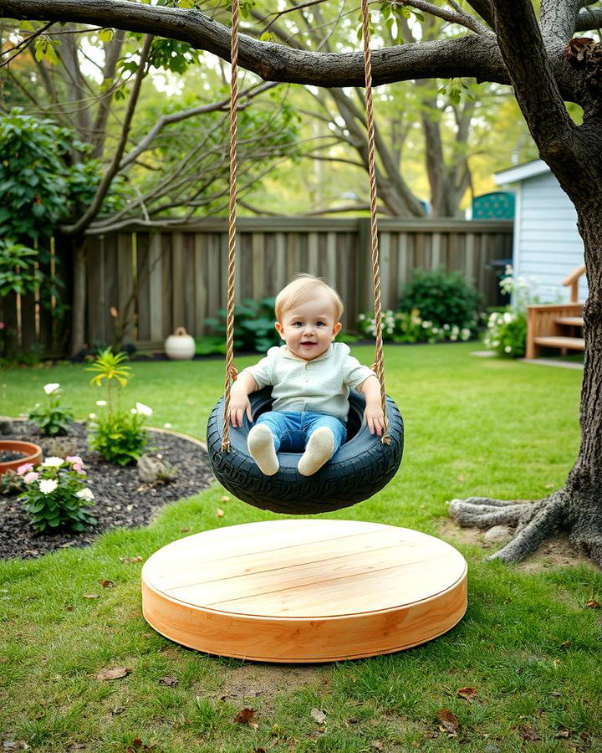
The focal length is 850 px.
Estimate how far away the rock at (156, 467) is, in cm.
544.9
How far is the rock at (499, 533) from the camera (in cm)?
451.6
